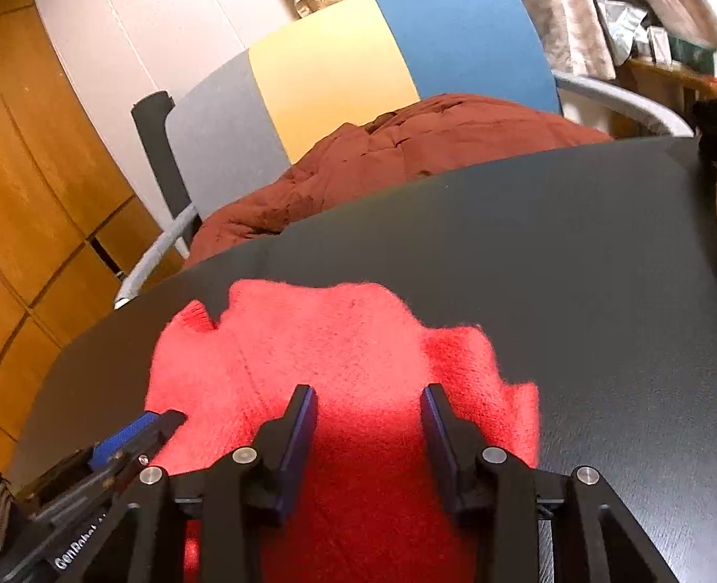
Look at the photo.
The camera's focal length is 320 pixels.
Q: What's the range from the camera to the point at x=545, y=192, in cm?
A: 23.3
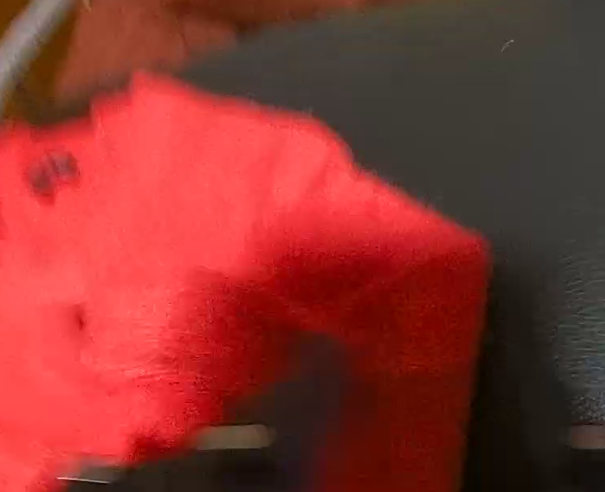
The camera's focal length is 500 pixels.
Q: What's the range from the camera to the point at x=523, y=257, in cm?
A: 13.5
